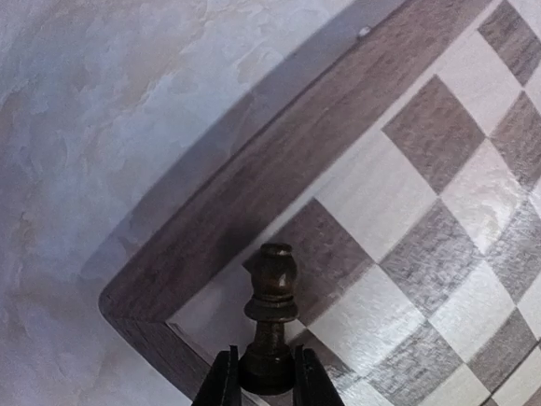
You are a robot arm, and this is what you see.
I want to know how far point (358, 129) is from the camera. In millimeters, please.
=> 100 mm
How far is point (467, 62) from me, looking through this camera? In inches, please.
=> 3.9 in
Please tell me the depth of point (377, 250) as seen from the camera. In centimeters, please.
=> 10.1 cm
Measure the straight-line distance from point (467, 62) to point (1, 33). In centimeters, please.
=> 22.4 cm
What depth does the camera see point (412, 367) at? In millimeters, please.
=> 103 mm
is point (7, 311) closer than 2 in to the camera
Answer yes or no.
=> no
